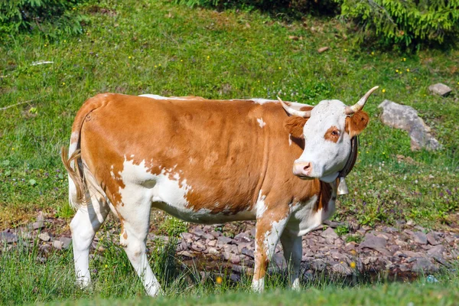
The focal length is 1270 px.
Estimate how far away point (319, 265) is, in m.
15.602
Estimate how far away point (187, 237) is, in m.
16.609
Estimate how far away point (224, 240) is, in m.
16.687
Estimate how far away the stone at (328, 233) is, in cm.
1728.1
